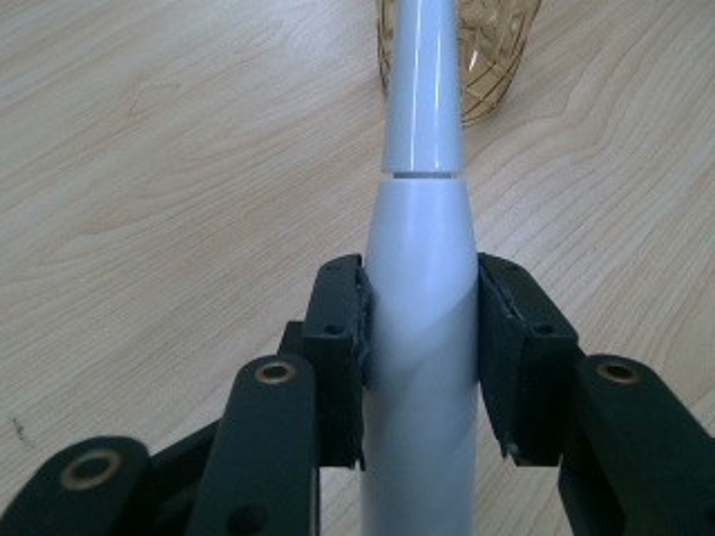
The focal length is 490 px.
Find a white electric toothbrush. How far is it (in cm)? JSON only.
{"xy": [423, 253], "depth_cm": 8.9}
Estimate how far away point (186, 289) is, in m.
0.215
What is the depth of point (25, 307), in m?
0.213
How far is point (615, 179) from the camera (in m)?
0.236
